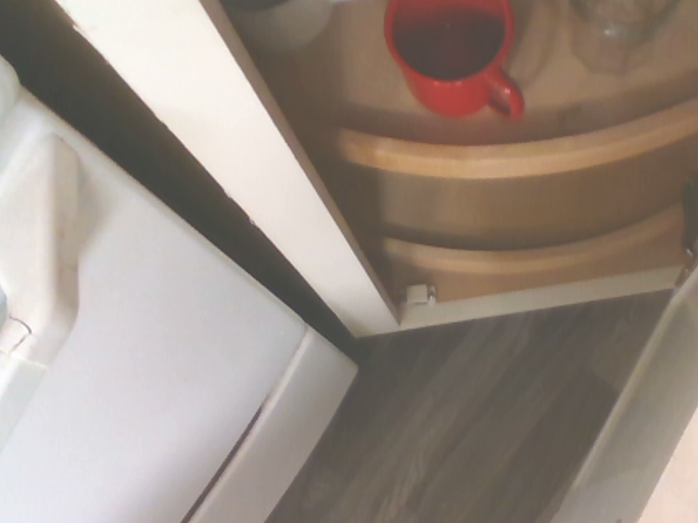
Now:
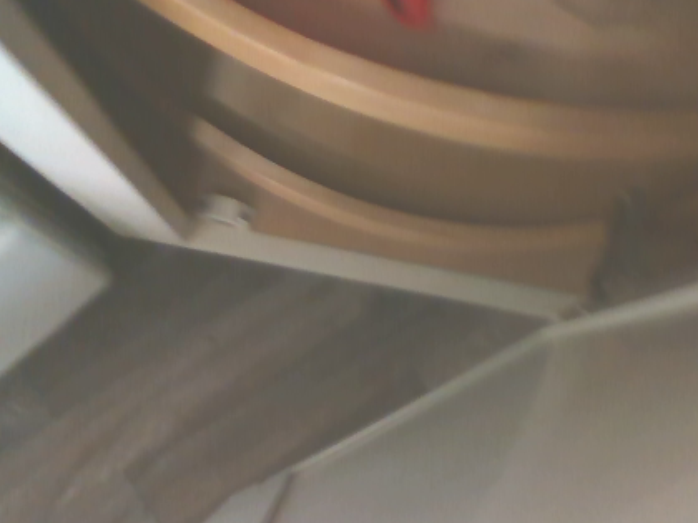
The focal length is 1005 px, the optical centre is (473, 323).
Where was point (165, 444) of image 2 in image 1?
[427, 477]
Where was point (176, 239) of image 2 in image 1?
[394, 325]
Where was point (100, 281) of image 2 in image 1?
[353, 373]
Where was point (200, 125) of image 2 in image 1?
[388, 242]
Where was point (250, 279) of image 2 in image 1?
[445, 342]
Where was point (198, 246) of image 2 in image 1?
[407, 327]
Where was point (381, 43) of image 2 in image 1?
[500, 134]
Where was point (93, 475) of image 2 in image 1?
[387, 514]
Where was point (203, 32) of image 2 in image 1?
[401, 164]
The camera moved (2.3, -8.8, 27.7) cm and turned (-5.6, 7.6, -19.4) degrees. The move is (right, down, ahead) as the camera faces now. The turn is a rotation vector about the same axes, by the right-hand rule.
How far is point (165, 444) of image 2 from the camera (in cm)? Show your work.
Match in image 1: (427, 477)
Lens distortion: small
Without the rotation = (427, 477) rotated by (5.6, -7.6, 19.4) degrees = (262, 335)
Parallax in y = 335 − 444 = -109 px
Pixels from centre = 335 − 323 = 12 px
Depth = (focal length × move down − pixels from centre × move ahead) / parallax = (1005 × (-8.8) − 12 × 27.7) / (-109) = (-8844 − 332.4) / (-109) = -9176.4 / (-109) = 84.2 cm
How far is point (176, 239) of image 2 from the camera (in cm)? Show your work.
Match in image 1: (394, 325)
Lens distortion: small
Without the rotation = (394, 325) rotated by (5.6, -7.6, 19.4) degrees = (280, 177)
Parallax in x = 280 − 176 = 104 px
Pixels from centre = 280 − 473 = -193 px
Depth = (focal length × move right − pixels from centre × move ahead) / parallax = (1005 × 2.3 − (-193) × 27.7) / 104 = (2311.5 − (-5346.1)) / 104 = 7657.6 / 104 = 73.6 cm
